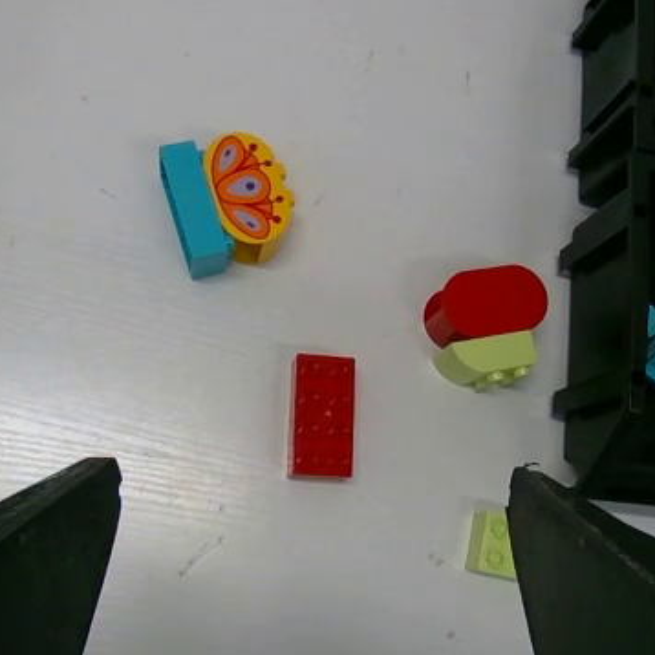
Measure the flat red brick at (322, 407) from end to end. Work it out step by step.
Real size ≈ 6.4 cm
Edges: (320, 477), (325, 355)
Size in pixels = √((325 − 320)² + (477 − 355)²) = 122 px
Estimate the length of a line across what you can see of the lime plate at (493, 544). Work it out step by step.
Real size ≈ 3.5 cm
Edges: (490, 509), (490, 575)
Size in pixels = 575 − 509 = 66 px
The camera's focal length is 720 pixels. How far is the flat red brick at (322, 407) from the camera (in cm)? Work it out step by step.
Depth = focal length × real size / size in pixels = 720 × 6.4 / 122 = 37.8 cm
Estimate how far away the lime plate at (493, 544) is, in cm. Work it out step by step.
Depth = focal length × real size / size in pixels = 720 × 3.5 / 66 = 38.2 cm
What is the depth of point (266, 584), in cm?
36.8
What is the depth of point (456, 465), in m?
0.401
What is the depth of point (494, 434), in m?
0.409
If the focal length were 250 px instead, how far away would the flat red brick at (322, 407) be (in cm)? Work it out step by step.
Depth = focal length × real size / size in pixels = 250 × 6.4 / 122 = 13.1 cm
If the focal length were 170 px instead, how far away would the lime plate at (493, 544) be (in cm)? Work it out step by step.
Depth = focal length × real size / size in pixels = 170 × 3.5 / 66 = 9.0 cm
